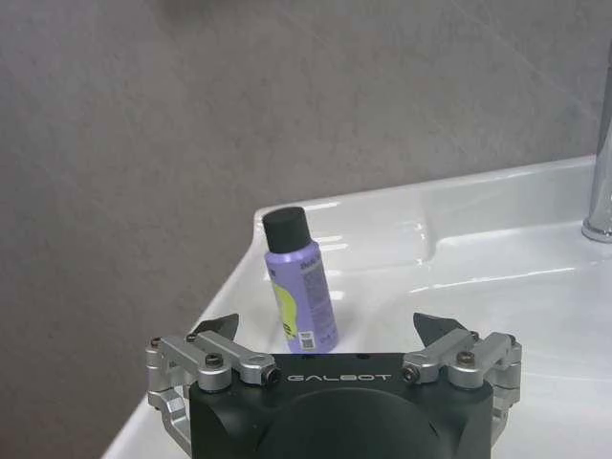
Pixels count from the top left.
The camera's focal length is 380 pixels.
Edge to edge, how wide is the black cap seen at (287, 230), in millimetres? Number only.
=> 31
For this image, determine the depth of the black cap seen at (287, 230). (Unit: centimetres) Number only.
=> 26.8
